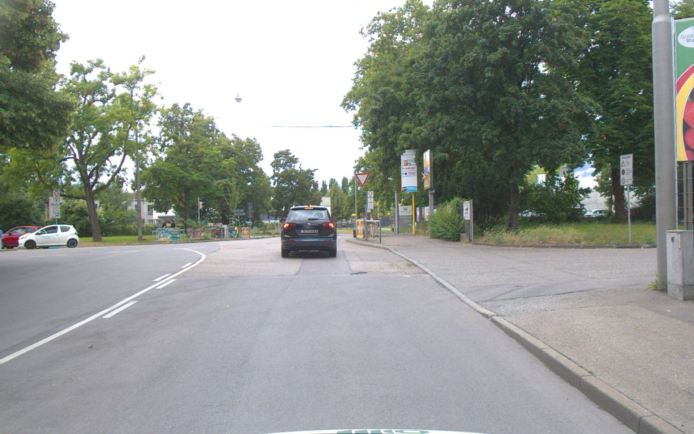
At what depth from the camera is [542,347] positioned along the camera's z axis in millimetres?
6205

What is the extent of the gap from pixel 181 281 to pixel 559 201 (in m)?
26.6

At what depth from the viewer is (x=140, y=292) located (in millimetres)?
11449

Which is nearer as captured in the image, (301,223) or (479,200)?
(301,223)

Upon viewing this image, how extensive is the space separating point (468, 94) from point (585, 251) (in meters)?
7.45

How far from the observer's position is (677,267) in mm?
8189

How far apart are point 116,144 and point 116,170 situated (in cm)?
337

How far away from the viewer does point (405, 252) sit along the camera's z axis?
791 inches

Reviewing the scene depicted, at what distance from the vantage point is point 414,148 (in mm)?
35499

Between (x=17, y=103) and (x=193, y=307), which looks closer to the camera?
(x=193, y=307)

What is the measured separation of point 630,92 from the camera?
102 ft

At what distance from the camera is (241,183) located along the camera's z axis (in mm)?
71217

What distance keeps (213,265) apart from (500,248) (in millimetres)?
9612

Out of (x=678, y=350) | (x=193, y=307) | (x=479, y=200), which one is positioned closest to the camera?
(x=678, y=350)

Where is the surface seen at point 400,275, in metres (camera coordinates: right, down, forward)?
(1.09, 1.35, 13.26)

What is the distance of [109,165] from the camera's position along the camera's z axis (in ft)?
161

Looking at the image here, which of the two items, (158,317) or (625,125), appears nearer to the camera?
(158,317)

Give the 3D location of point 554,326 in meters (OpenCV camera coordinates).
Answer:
(2.43, 1.30, 7.02)

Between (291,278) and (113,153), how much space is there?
38.9 m

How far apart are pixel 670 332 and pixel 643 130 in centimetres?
2863

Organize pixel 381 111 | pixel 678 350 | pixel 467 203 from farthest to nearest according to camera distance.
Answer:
pixel 381 111, pixel 467 203, pixel 678 350

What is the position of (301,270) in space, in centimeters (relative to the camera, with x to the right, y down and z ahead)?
(-128, 138, 1475)

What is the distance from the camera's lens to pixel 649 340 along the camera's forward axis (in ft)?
19.7
